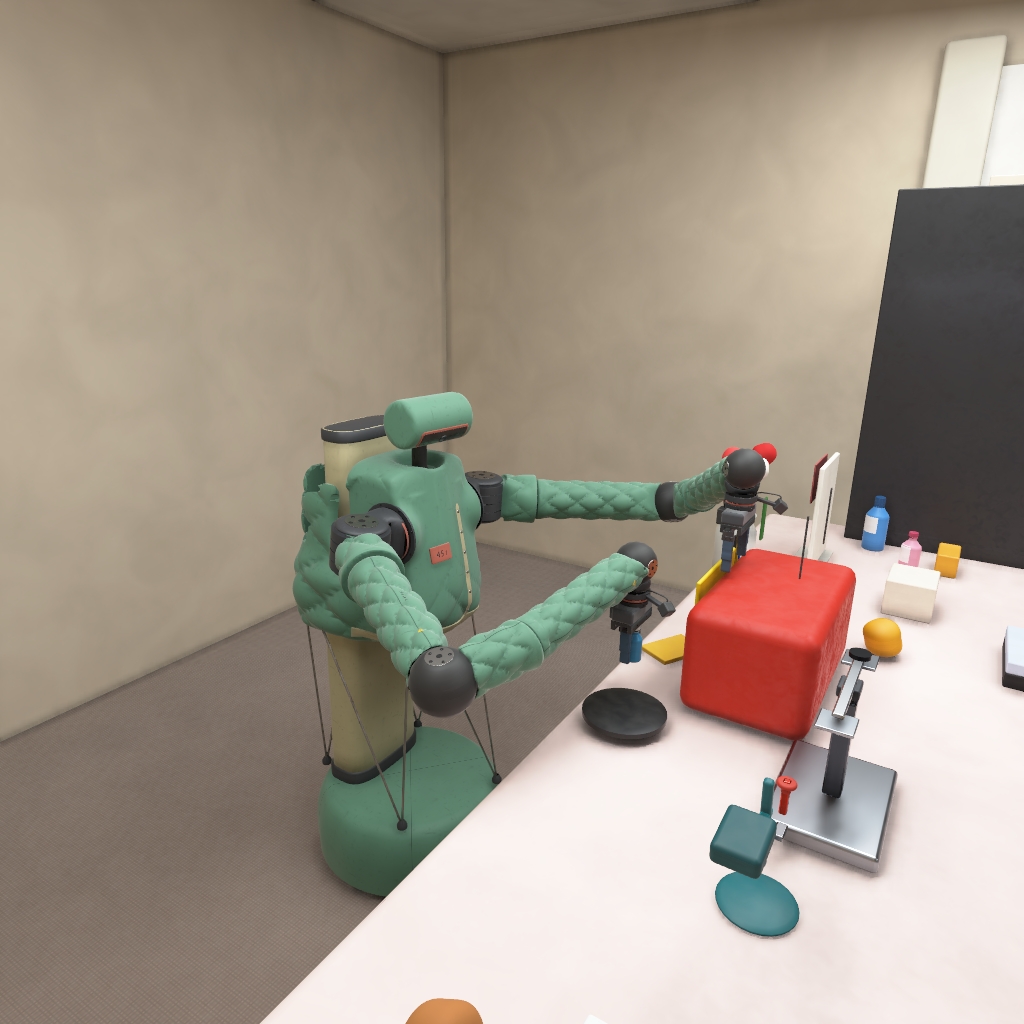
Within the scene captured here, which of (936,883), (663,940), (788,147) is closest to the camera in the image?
(663,940)

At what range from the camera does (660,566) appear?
4.039m

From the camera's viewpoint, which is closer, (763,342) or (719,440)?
(763,342)

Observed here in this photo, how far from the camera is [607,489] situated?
6.796 feet

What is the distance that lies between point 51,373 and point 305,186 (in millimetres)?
1413

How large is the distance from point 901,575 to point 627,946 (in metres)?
1.411

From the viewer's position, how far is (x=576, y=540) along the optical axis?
4.281 m

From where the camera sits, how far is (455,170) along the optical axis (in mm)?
4096

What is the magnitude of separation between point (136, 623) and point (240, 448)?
842 millimetres

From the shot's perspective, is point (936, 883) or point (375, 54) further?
point (375, 54)

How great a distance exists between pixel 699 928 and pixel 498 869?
0.981 feet

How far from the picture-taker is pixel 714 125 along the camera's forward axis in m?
3.345

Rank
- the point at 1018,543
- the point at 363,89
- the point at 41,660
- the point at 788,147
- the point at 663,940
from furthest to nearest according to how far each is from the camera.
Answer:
the point at 363,89 > the point at 788,147 > the point at 41,660 > the point at 1018,543 > the point at 663,940

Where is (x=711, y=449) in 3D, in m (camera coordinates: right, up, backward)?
(0.991, 0.311, -3.726)

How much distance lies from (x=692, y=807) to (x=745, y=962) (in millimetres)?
301

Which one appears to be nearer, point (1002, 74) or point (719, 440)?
point (1002, 74)

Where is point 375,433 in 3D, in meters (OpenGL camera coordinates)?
(-0.344, 0.198, -1.890)

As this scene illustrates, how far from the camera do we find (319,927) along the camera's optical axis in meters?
1.918

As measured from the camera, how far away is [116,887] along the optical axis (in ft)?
6.667

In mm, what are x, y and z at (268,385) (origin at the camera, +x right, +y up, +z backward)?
(-1094, 568, -3369)

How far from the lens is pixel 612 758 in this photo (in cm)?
140.2

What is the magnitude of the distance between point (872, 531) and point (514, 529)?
7.692 ft

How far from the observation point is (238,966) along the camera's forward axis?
1807 mm
